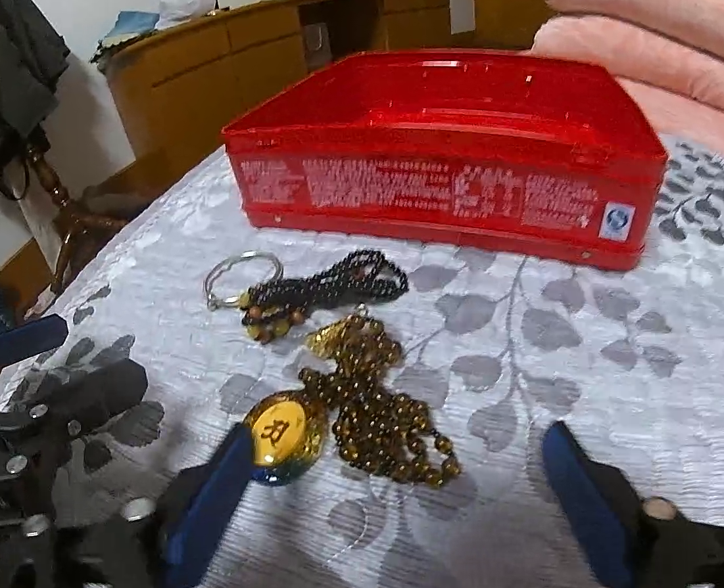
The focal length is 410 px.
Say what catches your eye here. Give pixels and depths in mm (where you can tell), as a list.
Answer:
- brown bead necklace [385, 416]
- round yellow medallion [283, 433]: 140 mm
- gold pendant [332, 338]: 170 mm
- open red tin box [444, 180]: 190 mm
- silver bangle [241, 278]

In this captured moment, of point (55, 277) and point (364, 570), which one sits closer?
point (364, 570)

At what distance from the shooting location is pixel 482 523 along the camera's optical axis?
0.111 meters

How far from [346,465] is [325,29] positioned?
2.094 m

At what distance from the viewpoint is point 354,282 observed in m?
0.193

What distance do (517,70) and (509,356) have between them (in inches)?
11.78

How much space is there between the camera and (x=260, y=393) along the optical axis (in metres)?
0.164

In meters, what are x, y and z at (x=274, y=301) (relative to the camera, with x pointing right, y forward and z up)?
(-0.039, 0.177, -0.003)

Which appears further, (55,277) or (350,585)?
(55,277)

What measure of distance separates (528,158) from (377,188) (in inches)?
3.11

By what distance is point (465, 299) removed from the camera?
0.186 meters

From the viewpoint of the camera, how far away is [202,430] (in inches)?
6.06

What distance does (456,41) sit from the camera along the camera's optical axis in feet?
10.055

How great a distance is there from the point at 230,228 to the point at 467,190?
162 mm

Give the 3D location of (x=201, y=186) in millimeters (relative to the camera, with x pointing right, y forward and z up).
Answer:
(-142, 328, 95)

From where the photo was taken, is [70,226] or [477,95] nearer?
[477,95]

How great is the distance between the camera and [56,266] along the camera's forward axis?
1242 mm

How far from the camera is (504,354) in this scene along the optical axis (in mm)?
159
